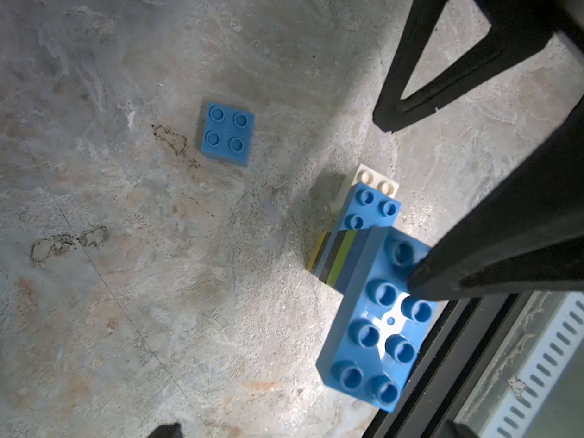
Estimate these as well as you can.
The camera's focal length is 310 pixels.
(1) Is the breadth of the loose blue square lego brick smaller than 5 cm? Reply YES or NO.
Solution: YES.
(2) Depth reading at the loose blue square lego brick, in centimetres?
Solution: 21.6 cm.
